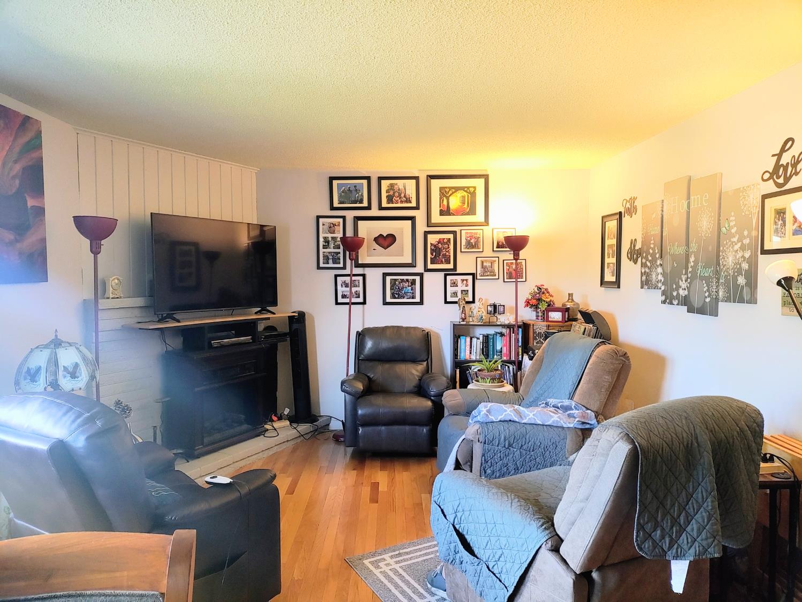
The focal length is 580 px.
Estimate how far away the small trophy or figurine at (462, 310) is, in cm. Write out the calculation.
Edge pixels: (461, 296), (463, 322)
True size ~ 24.0 cm
Apparent size = sqrt((463 - 461)**2 + (322 - 296)**2) = 26 px
Distance = focal length * true size / apparent size = 580 * 24.0 / 26 = 535.4 cm
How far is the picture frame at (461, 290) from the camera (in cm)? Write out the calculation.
Edge pixels: (455, 272), (455, 304)
True size ~ 29.3 cm
Apparent size = 304 - 272 = 32 px
Distance = focal length * true size / apparent size = 580 * 29.3 / 32 = 531.1 cm
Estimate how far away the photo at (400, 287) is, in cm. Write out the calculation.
Edge pixels: (383, 289), (423, 289)
True size ~ 37.6 cm
Apparent size = 423 - 383 = 40 px
Distance = focal length * true size / apparent size = 580 * 37.6 / 40 = 545.2 cm
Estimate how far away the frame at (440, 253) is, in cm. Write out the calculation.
Edge pixels: (440, 230), (440, 271)
True size ~ 38.4 cm
Apparent size = 271 - 230 = 41 px
Distance = focal length * true size / apparent size = 580 * 38.4 / 41 = 543.2 cm
